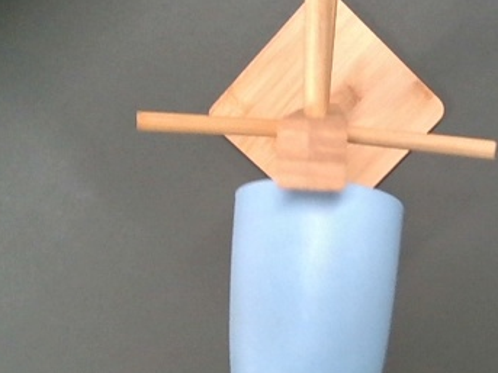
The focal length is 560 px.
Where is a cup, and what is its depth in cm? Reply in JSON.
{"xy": [312, 253], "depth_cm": 21.8}
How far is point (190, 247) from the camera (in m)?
0.559
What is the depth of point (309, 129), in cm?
19.3
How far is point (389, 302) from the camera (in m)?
0.239
